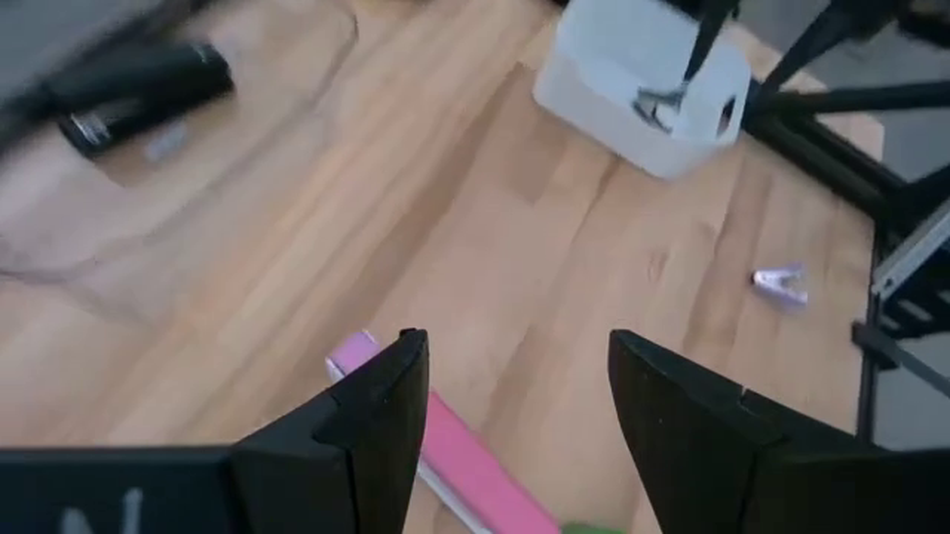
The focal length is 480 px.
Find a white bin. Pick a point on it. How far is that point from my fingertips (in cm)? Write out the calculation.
Where the fingertips would meet: at (523, 355), depth ≈ 11.0 cm
White bin: at (621, 46), depth ≈ 52.3 cm
Ahead = object depth − fingertip depth = 52.3 − 11.0 = 41.3 cm
Right of the fingertips ≈ 14.6 cm
Down from the fingertips ≈ -26.6 cm
Straight-line distance = √(ahead² + right² + down²) = √(41.3² + 14.6² + (-26.6)²) = 51.2 cm
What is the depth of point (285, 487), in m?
0.043
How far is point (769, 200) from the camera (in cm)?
54.8
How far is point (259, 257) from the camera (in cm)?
35.7
